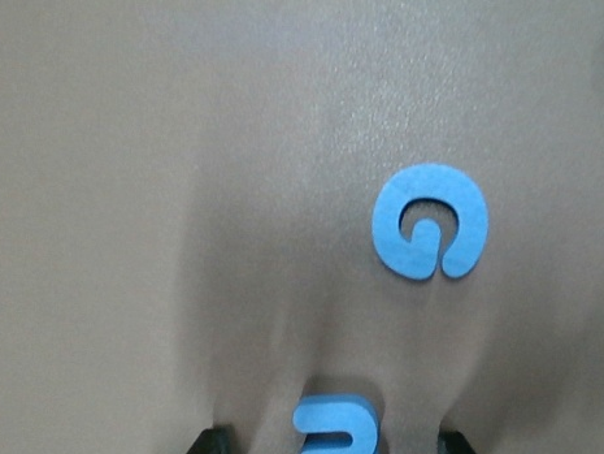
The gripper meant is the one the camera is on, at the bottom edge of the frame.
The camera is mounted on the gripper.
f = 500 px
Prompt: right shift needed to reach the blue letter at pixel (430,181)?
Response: Yes.

